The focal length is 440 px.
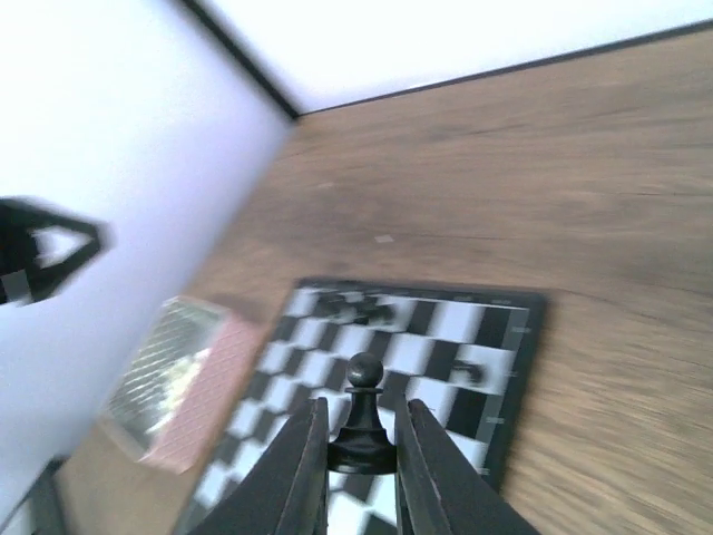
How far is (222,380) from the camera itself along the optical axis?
1.566 feet

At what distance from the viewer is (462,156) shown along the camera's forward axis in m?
0.46

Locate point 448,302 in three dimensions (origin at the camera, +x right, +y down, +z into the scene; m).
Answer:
(0.075, 0.028, 0.347)

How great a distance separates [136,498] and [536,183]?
1.770 feet

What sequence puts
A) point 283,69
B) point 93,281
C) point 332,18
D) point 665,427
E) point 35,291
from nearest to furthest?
point 665,427
point 35,291
point 332,18
point 93,281
point 283,69

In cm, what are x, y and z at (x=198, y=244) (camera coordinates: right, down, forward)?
(-28.4, -4.2, 79.4)

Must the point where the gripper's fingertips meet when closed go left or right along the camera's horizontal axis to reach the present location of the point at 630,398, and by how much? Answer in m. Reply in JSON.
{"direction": "right", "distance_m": 0.158}

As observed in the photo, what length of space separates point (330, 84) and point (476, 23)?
30.1 centimetres

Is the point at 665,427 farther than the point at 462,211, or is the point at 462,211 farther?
the point at 462,211

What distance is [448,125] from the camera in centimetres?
51.3

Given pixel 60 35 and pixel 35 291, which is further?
pixel 60 35

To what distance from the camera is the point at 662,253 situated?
28.2 cm

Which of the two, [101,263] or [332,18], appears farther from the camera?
[101,263]

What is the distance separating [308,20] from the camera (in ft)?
2.08

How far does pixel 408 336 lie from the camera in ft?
1.16

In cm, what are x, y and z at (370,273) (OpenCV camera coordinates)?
(1.7, 0.6, 45.2)

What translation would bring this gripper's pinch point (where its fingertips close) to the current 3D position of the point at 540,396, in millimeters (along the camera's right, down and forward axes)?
(119, 49, 185)

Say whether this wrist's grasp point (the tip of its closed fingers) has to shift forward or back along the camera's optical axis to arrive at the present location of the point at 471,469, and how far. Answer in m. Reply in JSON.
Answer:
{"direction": "back", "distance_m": 0.034}

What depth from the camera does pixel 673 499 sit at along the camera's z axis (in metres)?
0.21

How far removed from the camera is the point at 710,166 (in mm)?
294

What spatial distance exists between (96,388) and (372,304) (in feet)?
1.88

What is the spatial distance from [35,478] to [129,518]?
1.082 feet

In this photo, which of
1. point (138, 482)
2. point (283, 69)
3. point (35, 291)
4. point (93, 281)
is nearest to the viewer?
point (35, 291)

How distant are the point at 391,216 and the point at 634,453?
1.032 ft

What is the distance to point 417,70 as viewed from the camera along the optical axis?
0.61 m

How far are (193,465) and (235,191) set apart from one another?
0.52 metres

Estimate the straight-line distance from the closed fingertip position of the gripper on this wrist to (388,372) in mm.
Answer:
256
